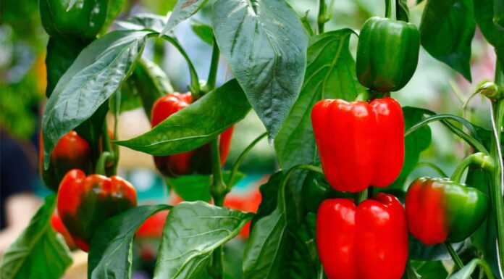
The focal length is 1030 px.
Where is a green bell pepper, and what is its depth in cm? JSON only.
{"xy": [387, 53], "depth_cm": 94.0}
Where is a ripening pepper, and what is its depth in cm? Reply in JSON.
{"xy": [359, 142], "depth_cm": 95.5}
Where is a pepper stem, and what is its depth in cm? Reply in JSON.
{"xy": [470, 161], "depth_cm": 95.1}
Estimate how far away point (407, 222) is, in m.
0.983
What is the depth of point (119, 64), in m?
1.009
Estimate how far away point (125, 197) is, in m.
1.170
